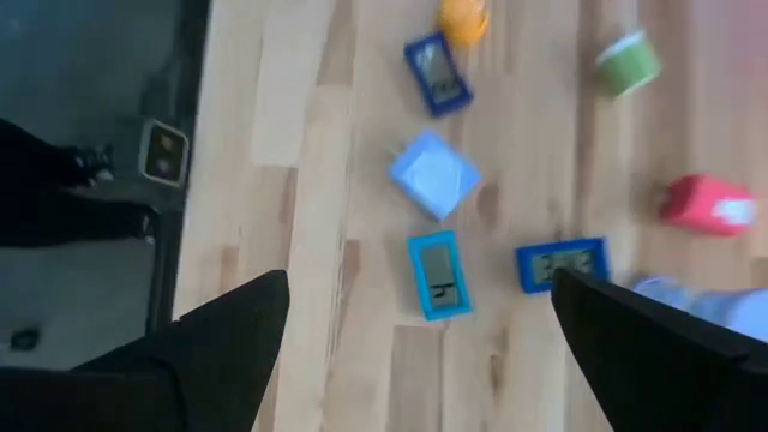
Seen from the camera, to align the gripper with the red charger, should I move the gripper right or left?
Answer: Right
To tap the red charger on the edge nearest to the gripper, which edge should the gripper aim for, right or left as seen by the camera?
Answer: Left
